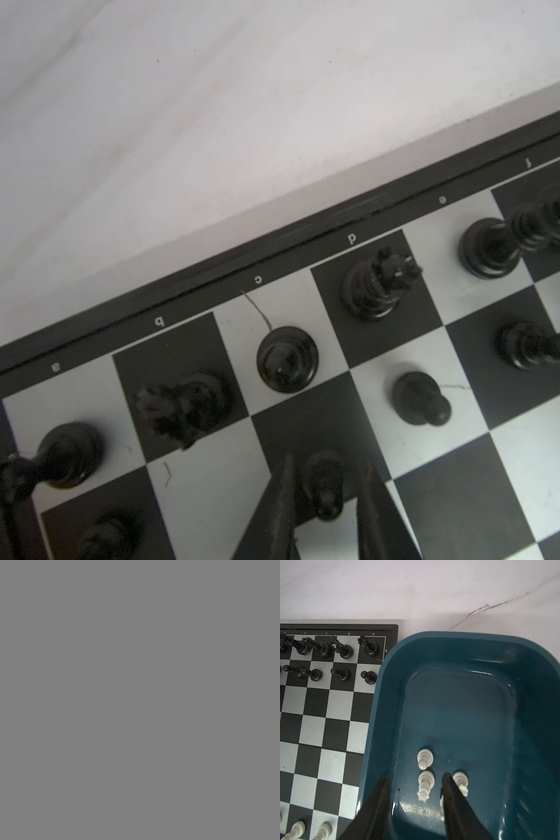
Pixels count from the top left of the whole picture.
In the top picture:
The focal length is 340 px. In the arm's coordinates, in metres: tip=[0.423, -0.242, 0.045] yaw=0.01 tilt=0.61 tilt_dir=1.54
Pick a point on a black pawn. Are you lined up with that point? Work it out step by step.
Black pawn: pixel (323, 483)
Going straight down, the gripper lands at: (323, 474)
Error right in the image ≈ -0.001 m
Error up in the image ≈ -0.002 m
Image right, in the arm's axes = (cos(yaw), sin(yaw)) = (cos(0.01), sin(0.01)) = (1.000, 0.010)
Image up, in the arm's axes = (-sin(yaw), cos(yaw)) = (-0.010, 1.000)
Move = error right × image right + error up × image up = -0.001 × (1.000, 0.010) + (-0.002) × (-0.010, 1.000) = (-0.001, -0.002) m
Target = tip + move = (0.423, -0.242) + (-0.001, -0.002) = (0.422, -0.244) m
Length of the move = √((-0.001)² + (-0.002)²) = 0.002 m
Lined up (within 0.02 m)? 0.002 < 0.02, so yes
